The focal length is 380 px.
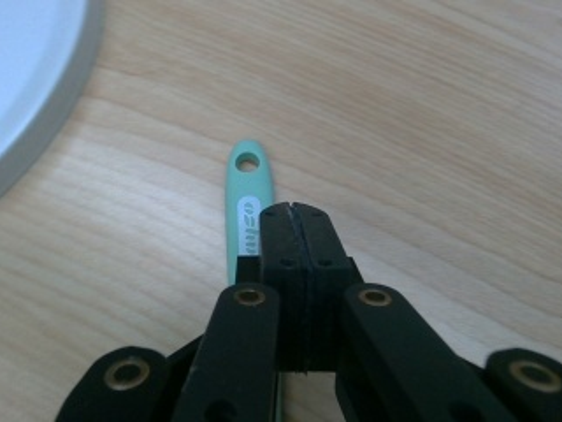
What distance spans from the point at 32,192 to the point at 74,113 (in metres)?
0.032

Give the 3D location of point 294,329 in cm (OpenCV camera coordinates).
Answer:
(0.3, 2.4, 7.9)

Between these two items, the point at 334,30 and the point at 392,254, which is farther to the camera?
the point at 334,30

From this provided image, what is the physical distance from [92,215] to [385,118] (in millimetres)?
104

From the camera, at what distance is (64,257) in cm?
11.6

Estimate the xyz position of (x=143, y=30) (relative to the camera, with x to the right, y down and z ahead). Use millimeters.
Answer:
(-55, -71, 147)

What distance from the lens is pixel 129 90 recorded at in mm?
137

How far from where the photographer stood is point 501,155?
0.430 ft

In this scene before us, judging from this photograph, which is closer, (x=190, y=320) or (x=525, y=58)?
(x=190, y=320)

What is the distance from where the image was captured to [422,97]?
13.8 centimetres

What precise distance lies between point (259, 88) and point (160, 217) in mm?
58

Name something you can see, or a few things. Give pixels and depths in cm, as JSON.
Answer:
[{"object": "mint-green handle", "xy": [248, 199], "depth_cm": 10.0}]

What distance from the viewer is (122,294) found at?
0.113 metres

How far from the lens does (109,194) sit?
12.4cm

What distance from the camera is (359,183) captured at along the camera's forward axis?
0.127 m

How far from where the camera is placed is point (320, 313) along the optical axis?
0.257 ft

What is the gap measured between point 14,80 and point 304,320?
0.130m
